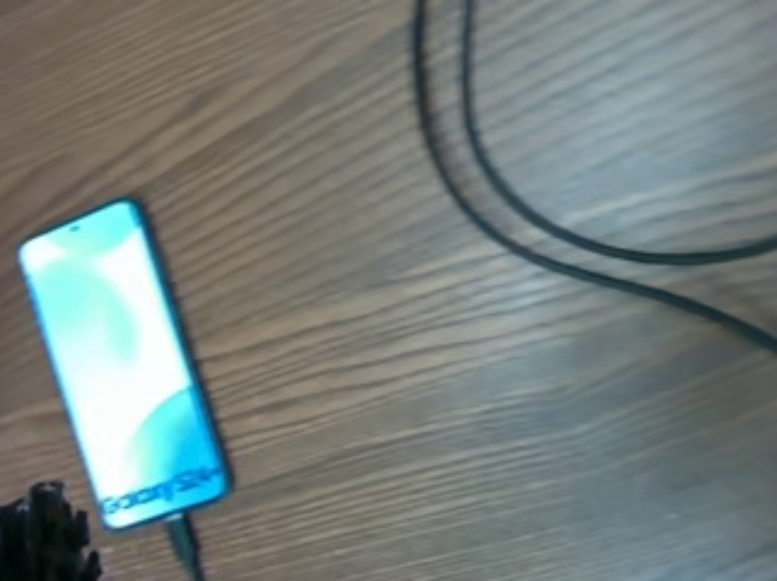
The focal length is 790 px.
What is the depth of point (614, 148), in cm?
34.8
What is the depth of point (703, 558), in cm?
34.3
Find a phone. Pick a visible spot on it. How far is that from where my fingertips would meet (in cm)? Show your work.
Where the fingertips would meet: at (480, 538), depth: about 9.5 cm
Phone: at (143, 425), depth: about 38.9 cm
Ahead = object depth - fingertip depth = 38.9 - 9.5 = 29.4 cm
Right of the fingertips: about -16.9 cm
Down from the fingertips: about 5.2 cm
Total distance = sqrt(ahead^2 + right^2 + down^2) = sqrt(29.4^2 + (-16.9)^2 + 5.2^2) = 34.3 cm
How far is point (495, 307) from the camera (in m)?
0.360
